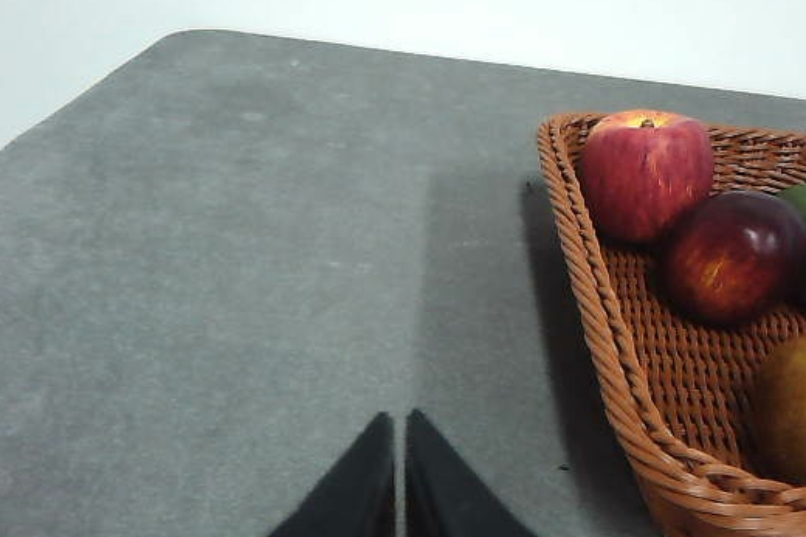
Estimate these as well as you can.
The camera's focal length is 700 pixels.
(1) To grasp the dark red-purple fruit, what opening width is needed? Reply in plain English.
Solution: The dark red-purple fruit: about 0.068 m.
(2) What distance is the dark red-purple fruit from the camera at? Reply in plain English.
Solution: It's roughly 0.312 m from the lens.
